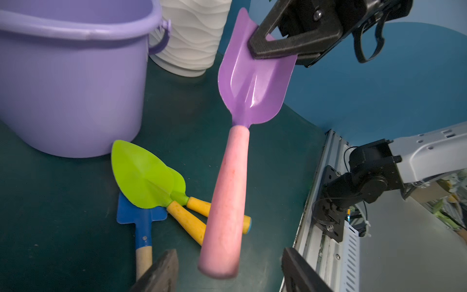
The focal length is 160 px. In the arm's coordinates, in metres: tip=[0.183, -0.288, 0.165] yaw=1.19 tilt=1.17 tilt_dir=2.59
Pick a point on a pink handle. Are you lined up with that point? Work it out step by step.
Pink handle: at (228, 202)
Spot straight below the gripper: (231, 248)
Error right in the picture ~ -0.007 m
Error up in the picture ~ 0.019 m
Picture right, in the arm's axes = (cos(yaw), sin(yaw)) = (cos(1.19), sin(1.19)) = (0.372, 0.928)
Picture up, in the arm's axes = (-sin(yaw), cos(yaw)) = (-0.928, 0.372)
Move = error right * picture right + error up * picture up = -0.007 * (0.372, 0.928) + 0.019 * (-0.928, 0.372) = (-0.020, 0.001) m
Goal = tip + move = (0.183, -0.288) + (-0.020, 0.001) = (0.163, -0.287) m
Distance to move = sqrt((-0.020)**2 + 0.001**2) = 0.02002 m
Lined up (within 0.02 m)? 0.02002 >= 0.02, so no
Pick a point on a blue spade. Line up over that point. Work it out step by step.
Blue spade: at (137, 214)
Spot straight below the gripper: (231, 248)
Error right in the picture ~ -0.073 m
Error up in the picture ~ 0.054 m
Picture right, in the arm's axes = (cos(yaw), sin(yaw)) = (cos(1.19), sin(1.19)) = (0.372, 0.928)
Picture up, in the arm's axes = (-sin(yaw), cos(yaw)) = (-0.928, 0.372)
Move = error right * picture right + error up * picture up = -0.073 * (0.372, 0.928) + 0.054 * (-0.928, 0.372) = (-0.077, -0.048) m
Goal = tip + move = (0.183, -0.288) + (-0.077, -0.048) = (0.106, -0.336) m
Distance to move = sqrt((-0.077)**2 + (-0.048)**2) = 0.091 m
Already lined up (within 0.02 m)? 0.091 >= 0.02, so no
